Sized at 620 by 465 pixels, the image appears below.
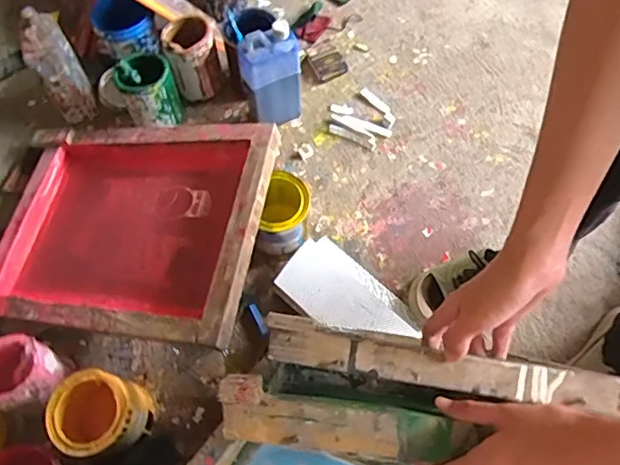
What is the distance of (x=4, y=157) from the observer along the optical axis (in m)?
1.018

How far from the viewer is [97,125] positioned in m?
1.059

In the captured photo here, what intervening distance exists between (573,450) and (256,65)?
72.1 cm

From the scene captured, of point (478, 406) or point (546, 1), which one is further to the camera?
point (546, 1)

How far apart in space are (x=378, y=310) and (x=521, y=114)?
0.512 metres

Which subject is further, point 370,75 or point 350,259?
point 370,75

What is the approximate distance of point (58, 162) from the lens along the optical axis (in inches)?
37.47

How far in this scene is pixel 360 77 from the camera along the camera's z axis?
3.578ft

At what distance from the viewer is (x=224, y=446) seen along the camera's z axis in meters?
0.628

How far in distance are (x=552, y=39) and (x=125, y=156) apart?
917 mm

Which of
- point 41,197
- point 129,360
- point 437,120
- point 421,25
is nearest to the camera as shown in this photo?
point 129,360

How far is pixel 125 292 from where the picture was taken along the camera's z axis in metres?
0.807

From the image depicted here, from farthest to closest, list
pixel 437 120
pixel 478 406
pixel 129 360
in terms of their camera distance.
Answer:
1. pixel 437 120
2. pixel 129 360
3. pixel 478 406

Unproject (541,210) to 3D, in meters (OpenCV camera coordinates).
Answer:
(0.154, -0.014, 0.356)

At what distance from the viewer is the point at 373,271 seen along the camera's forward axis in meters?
0.907

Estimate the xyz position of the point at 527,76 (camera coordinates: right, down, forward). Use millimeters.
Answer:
(442, -318, 1090)

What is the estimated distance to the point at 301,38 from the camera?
1.128 m

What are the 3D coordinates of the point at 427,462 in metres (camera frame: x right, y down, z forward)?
(0.090, 0.177, 0.404)

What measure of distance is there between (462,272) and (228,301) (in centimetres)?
38.0

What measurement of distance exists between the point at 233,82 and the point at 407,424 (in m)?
0.842

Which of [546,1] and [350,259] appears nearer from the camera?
[350,259]

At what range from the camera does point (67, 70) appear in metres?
0.936

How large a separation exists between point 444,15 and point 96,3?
74.7 centimetres
